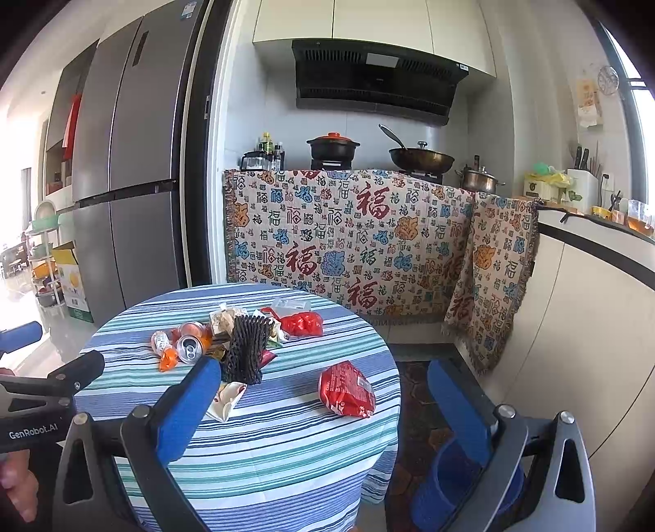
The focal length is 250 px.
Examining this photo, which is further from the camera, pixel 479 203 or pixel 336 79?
pixel 336 79

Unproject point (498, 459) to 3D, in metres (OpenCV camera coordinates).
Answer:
(0.050, 0.051, 0.047)

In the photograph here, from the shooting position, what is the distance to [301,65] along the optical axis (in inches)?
42.07

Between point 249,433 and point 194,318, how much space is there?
35.7 cm

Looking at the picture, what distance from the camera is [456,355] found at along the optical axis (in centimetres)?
107.0

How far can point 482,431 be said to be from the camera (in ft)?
0.20

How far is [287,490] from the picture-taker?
216 mm

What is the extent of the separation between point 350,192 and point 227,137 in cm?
52.9

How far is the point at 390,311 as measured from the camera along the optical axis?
1014 millimetres

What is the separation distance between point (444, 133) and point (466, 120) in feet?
0.73

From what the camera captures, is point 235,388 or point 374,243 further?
point 374,243

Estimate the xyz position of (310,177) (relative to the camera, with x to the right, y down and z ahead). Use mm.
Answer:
(-56, -364, 831)

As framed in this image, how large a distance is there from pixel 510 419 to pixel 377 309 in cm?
96.4

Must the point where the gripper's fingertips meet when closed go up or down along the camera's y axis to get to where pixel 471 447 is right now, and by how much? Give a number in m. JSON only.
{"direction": "down", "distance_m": 0.023}

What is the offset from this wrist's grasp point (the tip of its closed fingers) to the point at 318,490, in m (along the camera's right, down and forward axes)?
(-0.010, 0.204, 0.093)

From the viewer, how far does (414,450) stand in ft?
2.25

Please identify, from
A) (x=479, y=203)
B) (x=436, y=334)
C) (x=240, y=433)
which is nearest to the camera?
(x=240, y=433)

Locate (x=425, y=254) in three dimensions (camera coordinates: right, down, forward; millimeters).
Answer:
(377, -106, 915)

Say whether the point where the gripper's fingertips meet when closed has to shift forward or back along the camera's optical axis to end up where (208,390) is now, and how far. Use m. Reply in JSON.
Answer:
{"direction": "back", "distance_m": 0.029}

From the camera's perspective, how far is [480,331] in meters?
0.81

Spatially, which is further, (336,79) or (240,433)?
(336,79)

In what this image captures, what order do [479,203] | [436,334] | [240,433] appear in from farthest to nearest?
[436,334]
[479,203]
[240,433]

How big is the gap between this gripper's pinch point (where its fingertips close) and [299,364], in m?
0.33

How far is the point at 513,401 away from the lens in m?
0.59

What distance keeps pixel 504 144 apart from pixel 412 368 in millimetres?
1232

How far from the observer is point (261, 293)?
706 mm

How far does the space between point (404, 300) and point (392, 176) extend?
0.48 m
